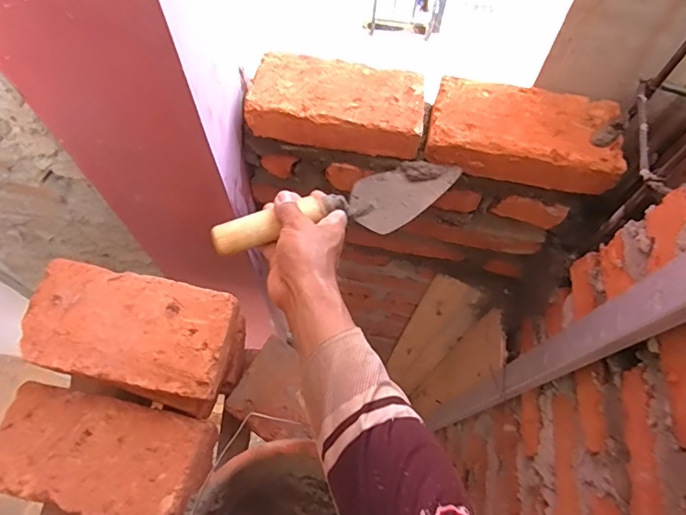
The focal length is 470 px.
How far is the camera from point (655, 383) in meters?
0.387

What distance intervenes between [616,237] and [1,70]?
0.590 metres

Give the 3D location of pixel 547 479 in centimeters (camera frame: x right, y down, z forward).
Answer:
(23.9, 25.9, 56.1)

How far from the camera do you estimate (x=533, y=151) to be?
498 mm

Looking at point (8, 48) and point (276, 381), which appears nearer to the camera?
point (8, 48)

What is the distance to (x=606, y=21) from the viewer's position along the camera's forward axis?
1.541 ft

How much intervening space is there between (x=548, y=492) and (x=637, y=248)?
1.021ft

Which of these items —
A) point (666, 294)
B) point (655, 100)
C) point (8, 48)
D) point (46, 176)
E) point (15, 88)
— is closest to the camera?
point (666, 294)

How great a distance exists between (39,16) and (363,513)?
42.8 centimetres

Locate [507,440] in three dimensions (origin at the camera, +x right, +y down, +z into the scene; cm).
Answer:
(23.5, 26.2, 68.6)

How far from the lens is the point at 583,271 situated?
53.7 cm

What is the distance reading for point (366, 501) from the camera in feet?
1.013

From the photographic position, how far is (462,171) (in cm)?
52.4

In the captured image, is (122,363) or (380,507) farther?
(122,363)

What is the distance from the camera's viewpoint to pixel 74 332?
0.432 m

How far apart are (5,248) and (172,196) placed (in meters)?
0.616

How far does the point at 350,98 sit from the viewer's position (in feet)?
1.724

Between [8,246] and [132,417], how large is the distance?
722 millimetres

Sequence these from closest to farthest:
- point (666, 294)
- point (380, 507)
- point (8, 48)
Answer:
point (380, 507) < point (666, 294) < point (8, 48)

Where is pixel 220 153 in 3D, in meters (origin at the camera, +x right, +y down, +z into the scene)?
(-0.131, -0.111, 0.493)

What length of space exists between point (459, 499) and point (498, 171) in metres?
0.340

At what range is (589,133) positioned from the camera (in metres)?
0.512

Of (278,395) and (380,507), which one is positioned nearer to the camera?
(380,507)
